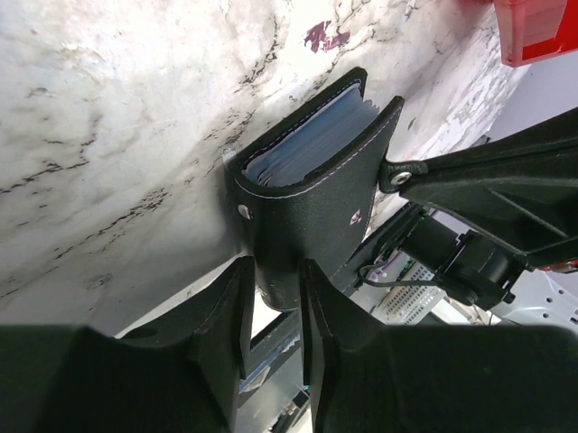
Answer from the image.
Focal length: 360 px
| the red plastic bin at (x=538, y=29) side relative to gripper (left/right) | right |
| L/R offset from the jaws to the black card holder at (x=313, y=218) | 1.5 cm to the right |
| remaining stroke from the jaw tips to the red plastic bin | 11.5 cm |
